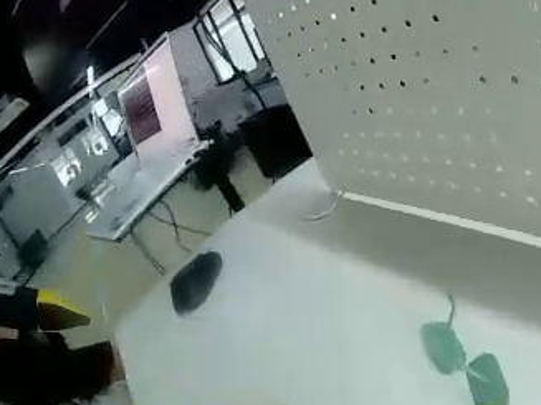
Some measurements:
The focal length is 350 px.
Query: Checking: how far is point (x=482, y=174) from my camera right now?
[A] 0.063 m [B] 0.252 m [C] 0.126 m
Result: B
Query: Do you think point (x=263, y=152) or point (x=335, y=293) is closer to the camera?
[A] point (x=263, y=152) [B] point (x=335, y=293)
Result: B
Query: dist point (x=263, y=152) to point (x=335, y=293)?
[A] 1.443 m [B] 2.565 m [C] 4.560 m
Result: B
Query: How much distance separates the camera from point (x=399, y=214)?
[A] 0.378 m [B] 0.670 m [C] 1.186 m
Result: A
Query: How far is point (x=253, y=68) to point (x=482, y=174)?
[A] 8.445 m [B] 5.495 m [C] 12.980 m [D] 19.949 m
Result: B
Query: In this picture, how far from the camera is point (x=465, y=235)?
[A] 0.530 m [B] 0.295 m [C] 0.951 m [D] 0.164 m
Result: B
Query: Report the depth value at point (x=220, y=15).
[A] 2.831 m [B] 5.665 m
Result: B
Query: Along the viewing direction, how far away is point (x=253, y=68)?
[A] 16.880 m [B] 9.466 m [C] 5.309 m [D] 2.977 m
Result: C
